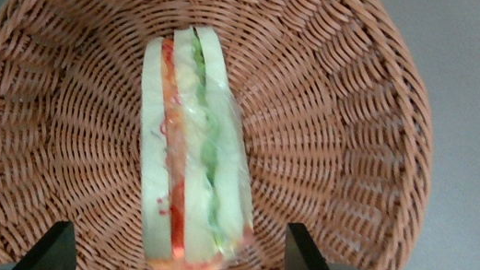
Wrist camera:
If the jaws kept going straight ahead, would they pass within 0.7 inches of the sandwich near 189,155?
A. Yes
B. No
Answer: B.
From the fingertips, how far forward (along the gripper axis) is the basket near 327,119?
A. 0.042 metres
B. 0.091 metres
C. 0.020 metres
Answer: B.
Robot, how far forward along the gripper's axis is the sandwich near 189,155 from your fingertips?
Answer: 0.006 metres
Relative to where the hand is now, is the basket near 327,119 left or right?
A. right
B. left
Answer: A.
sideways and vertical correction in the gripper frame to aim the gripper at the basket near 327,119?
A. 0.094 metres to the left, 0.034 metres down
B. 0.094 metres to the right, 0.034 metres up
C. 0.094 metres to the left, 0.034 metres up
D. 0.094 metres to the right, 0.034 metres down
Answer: B.
